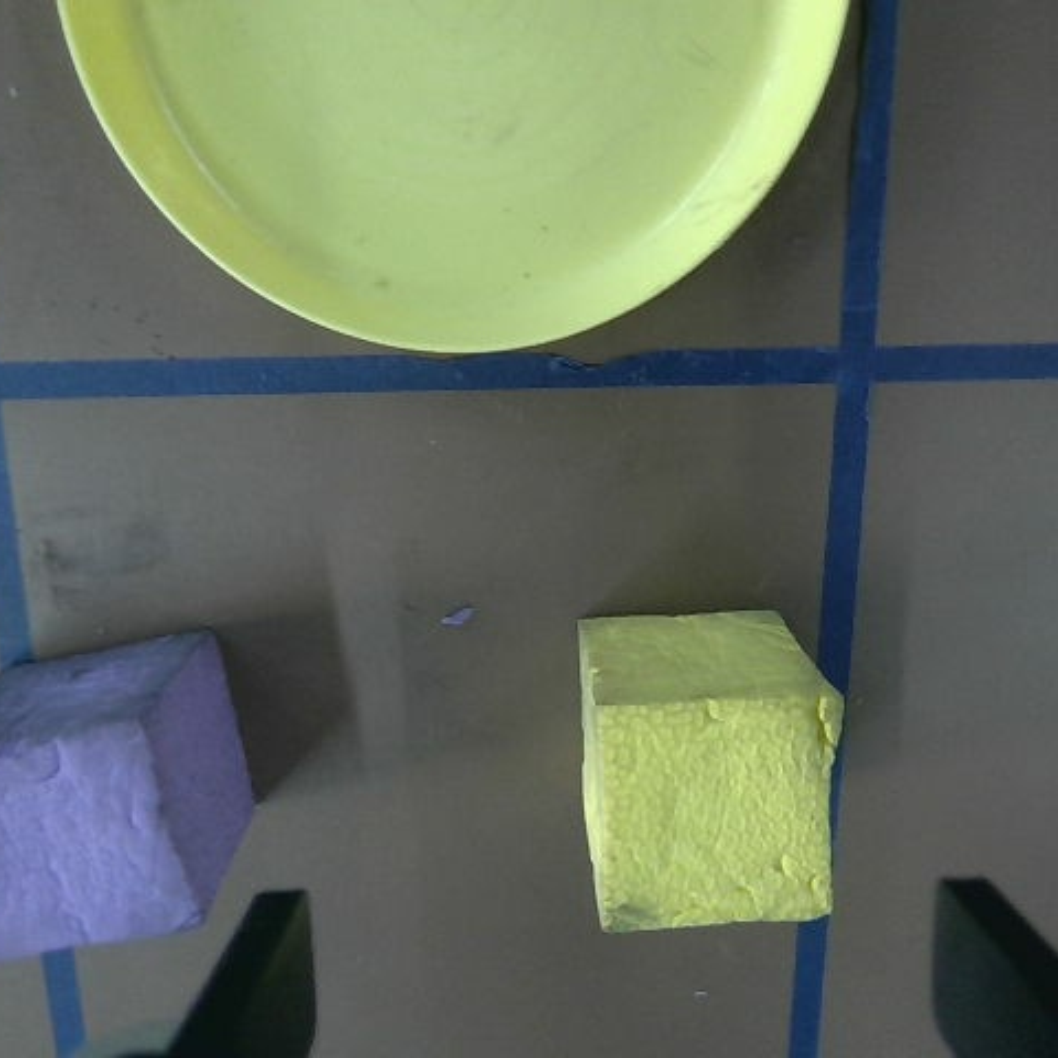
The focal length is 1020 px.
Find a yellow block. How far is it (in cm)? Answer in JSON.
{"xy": [708, 770], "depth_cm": 24.2}
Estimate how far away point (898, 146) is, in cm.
26.6
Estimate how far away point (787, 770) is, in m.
0.241
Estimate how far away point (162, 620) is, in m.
0.291
